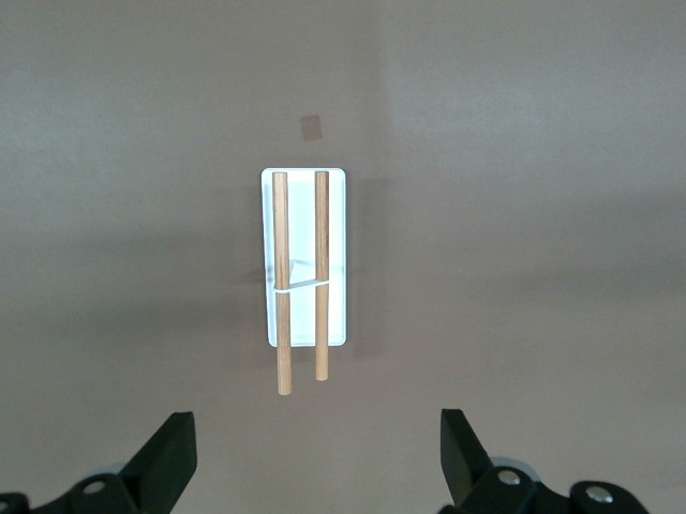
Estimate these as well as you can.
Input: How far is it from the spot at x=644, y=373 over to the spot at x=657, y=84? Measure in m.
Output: 0.41 metres
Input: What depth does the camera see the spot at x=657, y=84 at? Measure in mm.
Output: 532 millimetres
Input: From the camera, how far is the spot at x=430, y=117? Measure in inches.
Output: 21 inches
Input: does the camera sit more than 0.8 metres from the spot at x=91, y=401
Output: no
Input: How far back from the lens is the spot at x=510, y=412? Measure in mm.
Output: 627 millimetres
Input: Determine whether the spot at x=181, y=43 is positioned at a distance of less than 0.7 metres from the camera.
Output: yes
